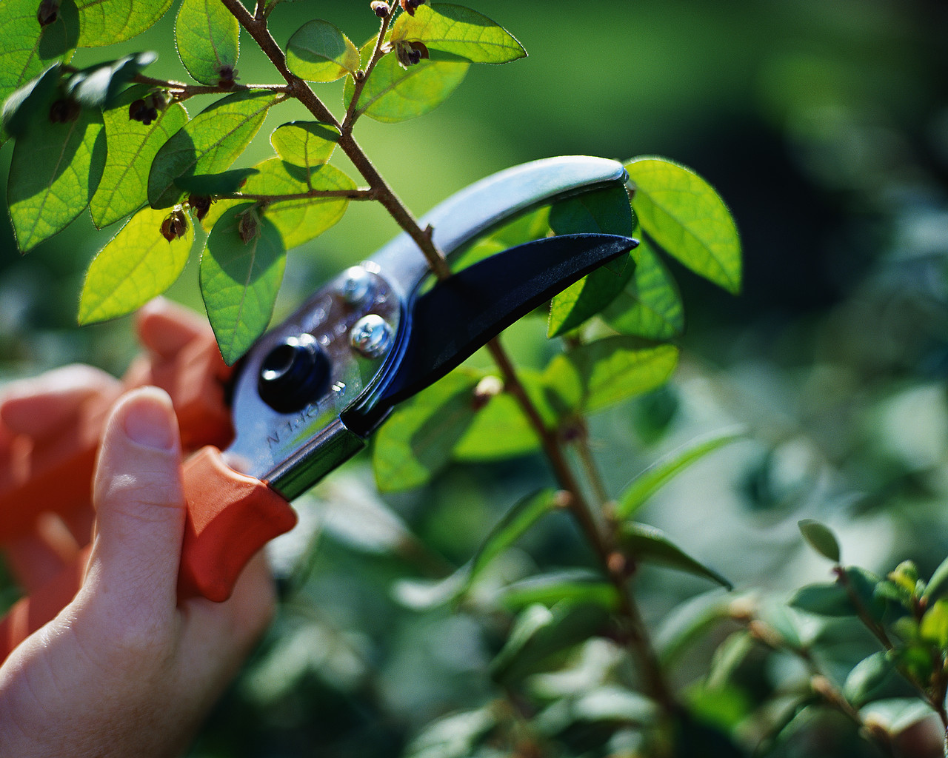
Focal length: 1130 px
Prompt: Depth check: is the green leaf @ (242, 278) in front of the black pivot knob from the camera's point of view?
A) No B) Yes
Response: B)

Prompt: Depth check: is point (306, 443) in front of point (877, 554) from the camera's point of view?
A) No B) Yes
Response: B)

Prompt: Depth check: is point (569, 620) in front of the metal blade @ (483, 311) from the camera's point of view?
A) Yes B) No
Response: B)

Prompt: I want to know how far the green leaf @ (242, 278) is from the black pivot knob @ (293, 374).
A) 0.036 meters B) 0.135 meters C) 0.263 meters D) 0.070 meters
Response: A)

Prompt: Quick one: depth of point (215, 528)?
A) 0.139 meters B) 0.216 meters C) 0.337 meters
Response: B)

